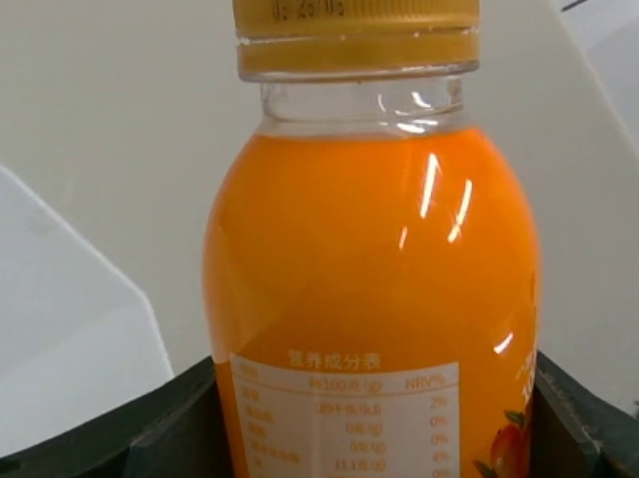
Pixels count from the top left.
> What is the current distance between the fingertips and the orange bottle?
About 6.3 cm
